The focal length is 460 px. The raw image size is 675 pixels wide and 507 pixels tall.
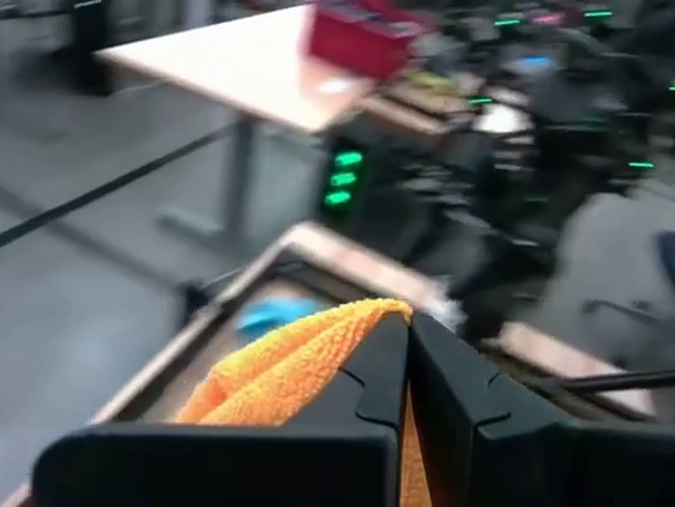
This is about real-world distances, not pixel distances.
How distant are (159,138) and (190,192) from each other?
0.598 m

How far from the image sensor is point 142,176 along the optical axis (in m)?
2.511

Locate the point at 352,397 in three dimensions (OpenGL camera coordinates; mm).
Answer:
(2, -21, -65)

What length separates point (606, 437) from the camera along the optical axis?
0.035 m

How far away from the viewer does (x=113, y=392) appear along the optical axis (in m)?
1.516

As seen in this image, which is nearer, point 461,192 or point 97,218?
point 461,192

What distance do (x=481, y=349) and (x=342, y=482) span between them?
0.808 metres

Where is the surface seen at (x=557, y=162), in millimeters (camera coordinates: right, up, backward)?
(220, 91, -439)

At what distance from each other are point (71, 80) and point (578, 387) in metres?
3.555

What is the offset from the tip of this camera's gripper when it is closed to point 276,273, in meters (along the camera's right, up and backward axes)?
(-0.127, -0.017, -0.730)

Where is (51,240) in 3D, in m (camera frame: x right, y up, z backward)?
(-1.202, 0.056, -1.991)

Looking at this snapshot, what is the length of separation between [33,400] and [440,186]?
58.97 inches

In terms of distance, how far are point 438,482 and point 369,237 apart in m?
2.387

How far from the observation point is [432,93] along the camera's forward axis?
1.970 meters

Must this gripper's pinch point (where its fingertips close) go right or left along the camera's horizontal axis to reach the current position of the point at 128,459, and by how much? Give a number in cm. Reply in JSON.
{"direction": "left", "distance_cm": 3.4}

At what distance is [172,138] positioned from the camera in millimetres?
2901

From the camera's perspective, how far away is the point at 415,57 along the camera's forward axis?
6.937ft

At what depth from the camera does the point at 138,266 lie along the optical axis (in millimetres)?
1988

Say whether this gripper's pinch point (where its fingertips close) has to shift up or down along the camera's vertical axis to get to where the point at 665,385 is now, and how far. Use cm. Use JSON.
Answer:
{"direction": "down", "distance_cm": 17.4}

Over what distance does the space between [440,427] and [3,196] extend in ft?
8.422

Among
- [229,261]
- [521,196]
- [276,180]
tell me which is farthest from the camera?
[276,180]

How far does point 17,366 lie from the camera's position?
1.520 meters

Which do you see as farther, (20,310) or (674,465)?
(20,310)

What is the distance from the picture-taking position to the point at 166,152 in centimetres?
276.1

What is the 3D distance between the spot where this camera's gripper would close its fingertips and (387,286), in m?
0.784

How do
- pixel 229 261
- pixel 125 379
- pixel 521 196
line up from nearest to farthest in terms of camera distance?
pixel 521 196
pixel 125 379
pixel 229 261

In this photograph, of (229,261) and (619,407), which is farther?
(229,261)
